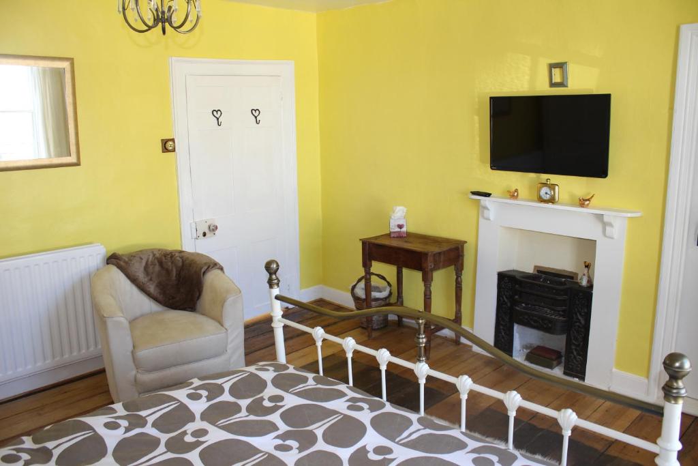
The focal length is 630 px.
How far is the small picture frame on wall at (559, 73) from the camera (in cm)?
376.0
